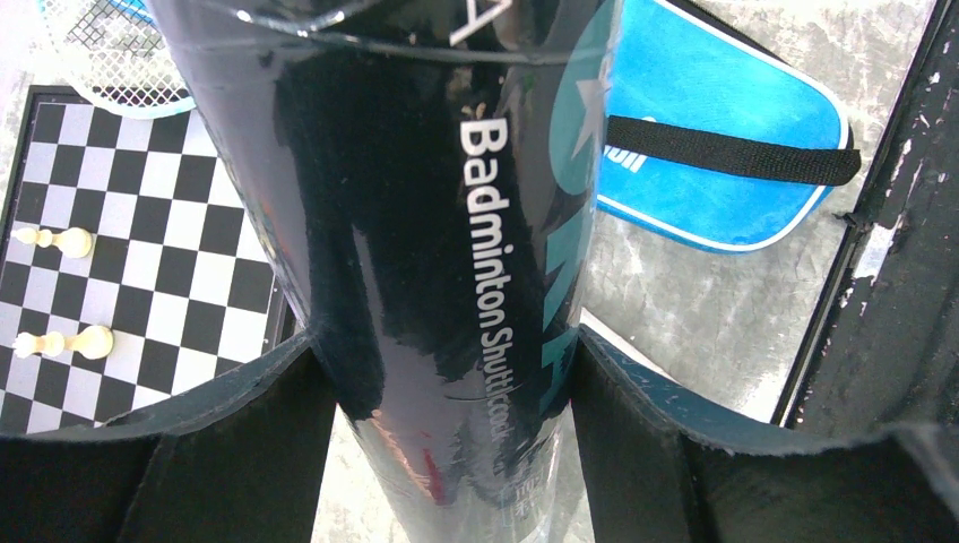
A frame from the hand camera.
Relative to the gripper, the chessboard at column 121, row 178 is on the left.
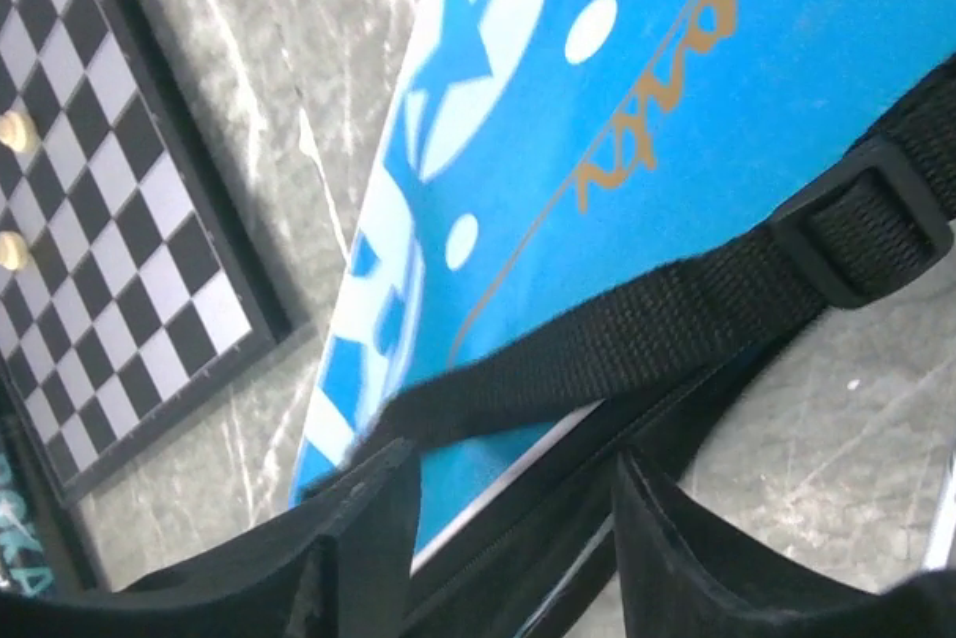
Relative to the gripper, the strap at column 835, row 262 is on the right.
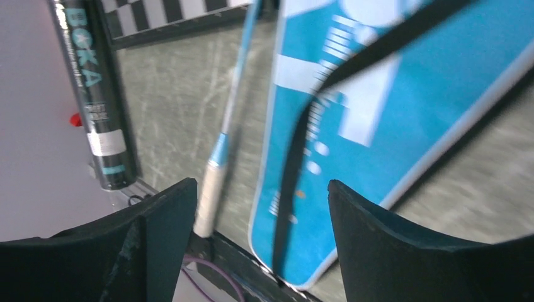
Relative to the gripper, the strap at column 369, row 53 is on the right.
